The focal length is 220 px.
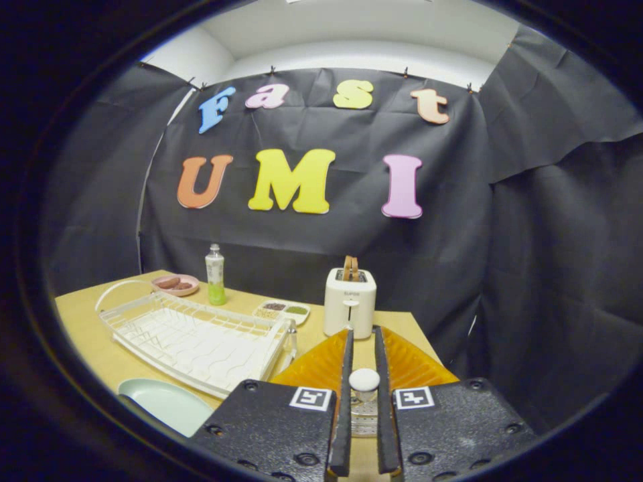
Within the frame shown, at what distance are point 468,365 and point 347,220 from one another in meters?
0.908

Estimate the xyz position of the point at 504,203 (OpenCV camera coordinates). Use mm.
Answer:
(716, -187, 618)

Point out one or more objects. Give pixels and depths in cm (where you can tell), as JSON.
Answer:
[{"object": "white toaster", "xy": [349, 302], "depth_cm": 46.2}, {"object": "spoon", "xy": [364, 380]}, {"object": "pink dish", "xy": [175, 284]}, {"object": "pale green plate", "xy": [165, 403]}, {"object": "white dish rack", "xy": [199, 340], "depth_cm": 36.8}, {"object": "green-filled bottle", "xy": [216, 275], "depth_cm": 62.4}]

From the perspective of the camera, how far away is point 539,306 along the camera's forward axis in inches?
13.83

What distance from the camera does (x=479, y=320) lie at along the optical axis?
66.5 centimetres

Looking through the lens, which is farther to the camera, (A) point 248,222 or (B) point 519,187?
(A) point 248,222

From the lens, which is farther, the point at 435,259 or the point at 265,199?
the point at 265,199

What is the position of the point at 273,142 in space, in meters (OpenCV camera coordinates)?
(-0.243, -0.511, 0.882)

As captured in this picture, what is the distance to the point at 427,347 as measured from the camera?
1.354ft

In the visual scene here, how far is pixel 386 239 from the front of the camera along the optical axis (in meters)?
0.819

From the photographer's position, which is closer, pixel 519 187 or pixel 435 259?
pixel 519 187

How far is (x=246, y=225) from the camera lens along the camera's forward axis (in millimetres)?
890

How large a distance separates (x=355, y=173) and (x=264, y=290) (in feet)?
2.221

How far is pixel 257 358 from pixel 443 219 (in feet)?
2.815

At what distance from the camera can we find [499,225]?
0.645 m

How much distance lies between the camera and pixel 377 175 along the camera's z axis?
829 millimetres

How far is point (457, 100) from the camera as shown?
73.7 cm

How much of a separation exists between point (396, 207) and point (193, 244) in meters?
0.941
